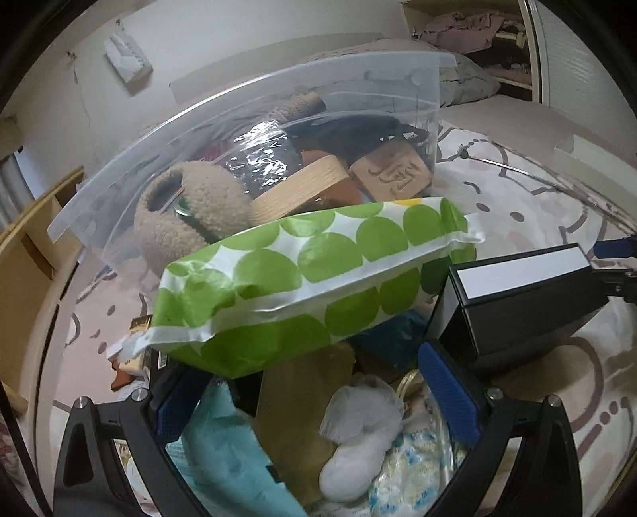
> How do the spot at pixel (381, 101) and the spot at pixel (132, 192) compare, which is closer to the camera?
I'd say the spot at pixel (132, 192).
> How do the spot at pixel (189, 118) and the spot at pixel (212, 183) compare, which is closer to the camera?
I'd say the spot at pixel (189, 118).
> How do the spot at pixel (189, 295) and the spot at pixel (431, 437) compare, which is closer to the camera?
I'd say the spot at pixel (189, 295).
> I'd like to know the distance between the spot at pixel (212, 183) and the spot at pixel (132, 192).
They're about 8.0cm apart.
> the depth at the spot at pixel (342, 395)?
Approximately 11.2cm.
> Give an estimate of the distance between the spot at pixel (189, 295) and the spot at pixel (381, 101).
18.8cm
> Between the spot at pixel (189, 118) and the spot at pixel (342, 395), what's the distance?
roughly 16.5cm
